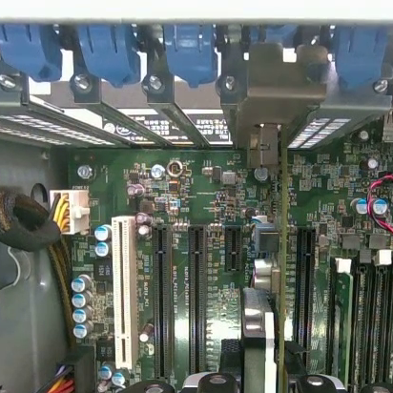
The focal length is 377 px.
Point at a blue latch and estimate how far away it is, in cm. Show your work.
Pixel: (191, 49)
Opposite edges: (166, 56), (214, 53)
Span in pixels = √((214 - 166)² + (56 - 53)²) = 48 px
Actual span ≈ 1.2 cm
Depth = focal length × actual span / span in pixels = 377 × 1.2 / 48 = 9.4 cm
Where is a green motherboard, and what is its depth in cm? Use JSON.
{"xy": [175, 190], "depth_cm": 21.5}
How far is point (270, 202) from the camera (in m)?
0.21
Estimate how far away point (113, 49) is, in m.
0.09
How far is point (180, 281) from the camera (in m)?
0.22
